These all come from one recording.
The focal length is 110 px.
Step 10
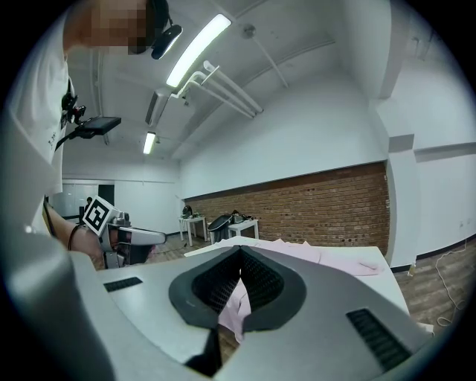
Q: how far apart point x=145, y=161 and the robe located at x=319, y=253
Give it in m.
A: 5.16
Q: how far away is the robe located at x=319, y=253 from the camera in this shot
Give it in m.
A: 0.55
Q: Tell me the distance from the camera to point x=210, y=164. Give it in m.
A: 2.88
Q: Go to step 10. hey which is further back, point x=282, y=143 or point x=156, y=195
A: point x=156, y=195
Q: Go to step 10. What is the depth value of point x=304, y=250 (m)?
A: 0.64
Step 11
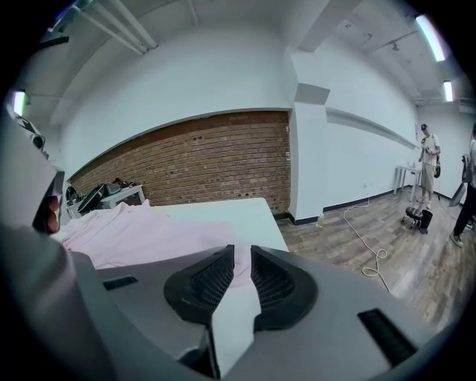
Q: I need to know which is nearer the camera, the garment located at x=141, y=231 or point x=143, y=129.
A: garment located at x=141, y=231
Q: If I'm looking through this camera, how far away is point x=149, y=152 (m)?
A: 1.23
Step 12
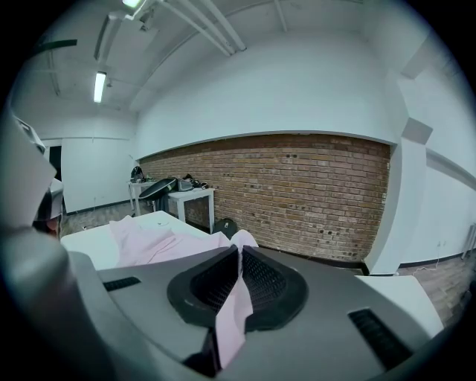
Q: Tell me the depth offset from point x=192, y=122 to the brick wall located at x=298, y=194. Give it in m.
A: -0.36
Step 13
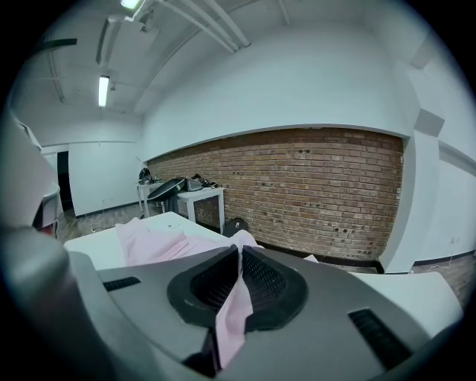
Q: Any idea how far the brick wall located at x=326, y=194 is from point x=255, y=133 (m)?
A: 1.01
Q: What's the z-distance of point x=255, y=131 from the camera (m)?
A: 1.13
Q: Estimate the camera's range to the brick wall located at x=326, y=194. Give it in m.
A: 0.93
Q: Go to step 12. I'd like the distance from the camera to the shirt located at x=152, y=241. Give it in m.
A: 0.30
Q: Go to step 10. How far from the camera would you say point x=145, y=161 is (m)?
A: 3.41
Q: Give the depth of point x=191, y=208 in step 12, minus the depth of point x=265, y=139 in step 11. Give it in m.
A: 0.65
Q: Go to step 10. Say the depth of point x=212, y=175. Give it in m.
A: 2.85
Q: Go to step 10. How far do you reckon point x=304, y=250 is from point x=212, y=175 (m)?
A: 2.62
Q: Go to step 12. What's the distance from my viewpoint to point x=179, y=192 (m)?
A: 1.23
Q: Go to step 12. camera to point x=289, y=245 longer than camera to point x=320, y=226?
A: Yes.
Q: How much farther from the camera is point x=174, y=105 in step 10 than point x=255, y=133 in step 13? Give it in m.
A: 0.23
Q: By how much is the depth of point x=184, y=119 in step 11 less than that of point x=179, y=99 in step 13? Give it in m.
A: 0.57
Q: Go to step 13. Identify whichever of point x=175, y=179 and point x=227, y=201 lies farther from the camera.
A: point x=227, y=201
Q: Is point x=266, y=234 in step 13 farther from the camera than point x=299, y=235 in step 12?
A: Yes.
